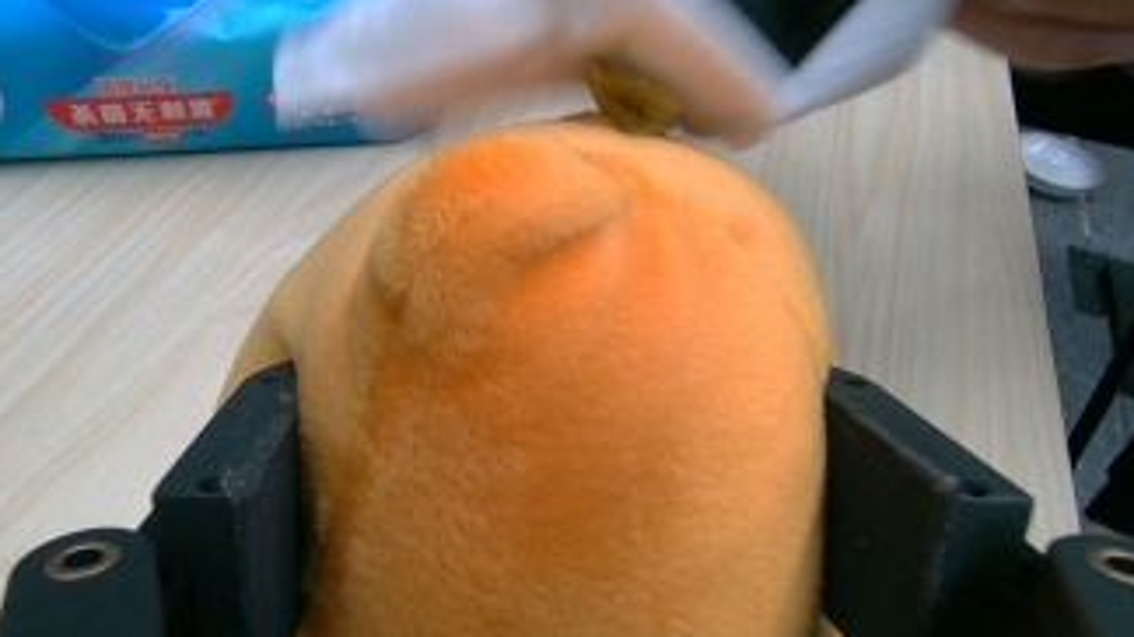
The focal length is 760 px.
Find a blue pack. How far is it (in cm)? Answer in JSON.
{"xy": [1, 47], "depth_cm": 23.8}
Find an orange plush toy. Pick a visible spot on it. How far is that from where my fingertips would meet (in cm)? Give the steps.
Where the fingertips would meet: at (547, 408), depth ≈ 11.4 cm
Orange plush toy: at (547, 323), depth ≈ 7.0 cm
Forward = object depth - fingertip depth = 7.0 - 11.4 = -4.4 cm
Right of the fingertips ≈ -0.4 cm
Down from the fingertips ≈ -1.1 cm
Distance = sqrt(forward^2 + right^2 + down^2) = sqrt((-4.4)^2 + (-0.4)^2 + (-1.1)^2) = 4.6 cm
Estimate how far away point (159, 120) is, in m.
0.265
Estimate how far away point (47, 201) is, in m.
0.265
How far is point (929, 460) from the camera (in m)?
0.073
